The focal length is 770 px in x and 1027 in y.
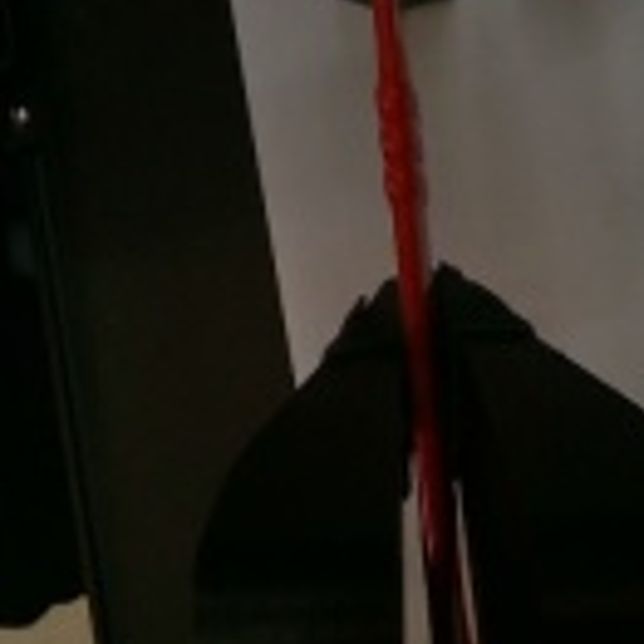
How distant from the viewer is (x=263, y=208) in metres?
0.254

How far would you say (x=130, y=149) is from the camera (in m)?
0.280

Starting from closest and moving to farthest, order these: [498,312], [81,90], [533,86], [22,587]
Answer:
[498,312] → [533,86] → [81,90] → [22,587]

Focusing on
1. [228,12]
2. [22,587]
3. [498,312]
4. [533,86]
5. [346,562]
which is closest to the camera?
[346,562]

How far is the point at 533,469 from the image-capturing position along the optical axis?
0.082 metres

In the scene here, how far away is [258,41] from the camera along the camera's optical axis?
0.811 feet

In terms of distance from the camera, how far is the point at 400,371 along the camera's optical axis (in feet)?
0.343

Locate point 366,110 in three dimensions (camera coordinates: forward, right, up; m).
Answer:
(0.231, 0.014, 0.048)

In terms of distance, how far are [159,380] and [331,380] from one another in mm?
193

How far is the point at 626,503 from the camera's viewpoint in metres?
0.075

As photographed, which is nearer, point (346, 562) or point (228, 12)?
point (346, 562)

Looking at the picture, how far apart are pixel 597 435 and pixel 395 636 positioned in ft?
0.099

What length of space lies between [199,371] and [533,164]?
13.0cm

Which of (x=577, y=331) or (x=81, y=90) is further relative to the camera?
(x=81, y=90)

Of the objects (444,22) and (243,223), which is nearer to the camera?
(444,22)

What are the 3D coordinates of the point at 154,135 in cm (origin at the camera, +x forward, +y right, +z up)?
(27.4, -5.8, 5.0)

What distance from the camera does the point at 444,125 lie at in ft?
0.717

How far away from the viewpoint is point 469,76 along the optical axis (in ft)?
0.698

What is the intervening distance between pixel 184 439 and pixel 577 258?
0.489ft

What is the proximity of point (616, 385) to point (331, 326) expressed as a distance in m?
0.088

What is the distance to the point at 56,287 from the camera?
0.308 metres

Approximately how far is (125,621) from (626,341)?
20.8 cm

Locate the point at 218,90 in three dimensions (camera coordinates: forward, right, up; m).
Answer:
(0.257, -0.034, 0.058)
